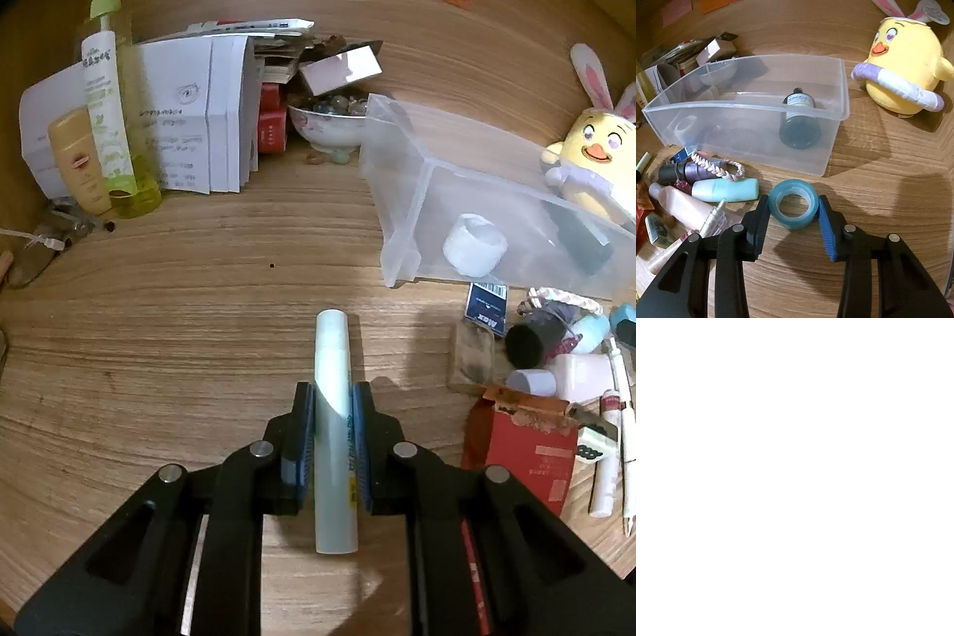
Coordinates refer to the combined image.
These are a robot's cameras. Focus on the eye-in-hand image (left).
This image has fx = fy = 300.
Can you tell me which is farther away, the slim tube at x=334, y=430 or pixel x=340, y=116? Pixel x=340, y=116 is further away.
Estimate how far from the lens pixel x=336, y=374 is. Approximately 12.1 centimetres.
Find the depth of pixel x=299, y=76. 21.9 centimetres or so.
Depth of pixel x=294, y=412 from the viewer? 9.8 centimetres, roughly.
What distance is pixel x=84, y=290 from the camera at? Depth: 15.9 centimetres.
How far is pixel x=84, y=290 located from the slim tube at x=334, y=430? roughly 18.4 centimetres
